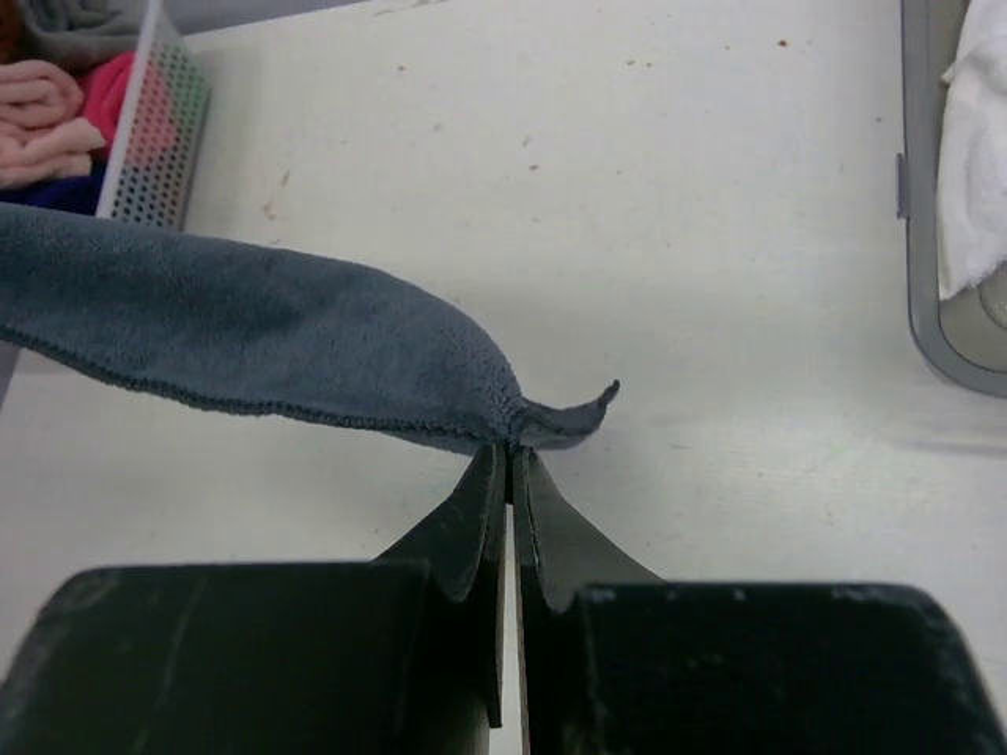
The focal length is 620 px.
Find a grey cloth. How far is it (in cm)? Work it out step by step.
Pixel: (208, 323)
Opposite edges: (289, 415), (315, 257)
Size in pixels = sqrt((315 - 289)**2 + (415 - 257)**2) = 160 px
Real size ~ 4.8 cm
Depth = focal length * real size / size in pixels = 620 * 4.8 / 160 = 18.6 cm
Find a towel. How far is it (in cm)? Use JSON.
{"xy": [973, 142], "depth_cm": 37.3}
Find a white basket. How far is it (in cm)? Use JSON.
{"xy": [159, 132], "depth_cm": 57.9}
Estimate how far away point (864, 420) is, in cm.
37.4
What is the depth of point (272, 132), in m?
0.616
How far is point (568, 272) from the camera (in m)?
0.466
